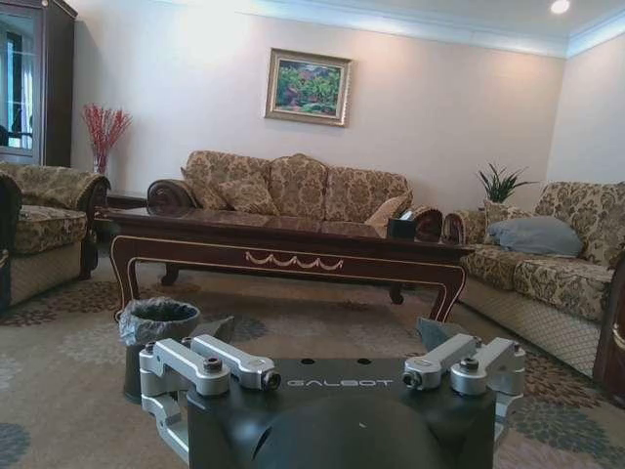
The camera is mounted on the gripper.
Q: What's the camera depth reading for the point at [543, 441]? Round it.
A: ~1.2 m
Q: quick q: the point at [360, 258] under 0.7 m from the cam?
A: nope
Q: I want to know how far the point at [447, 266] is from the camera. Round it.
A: ~1.8 m
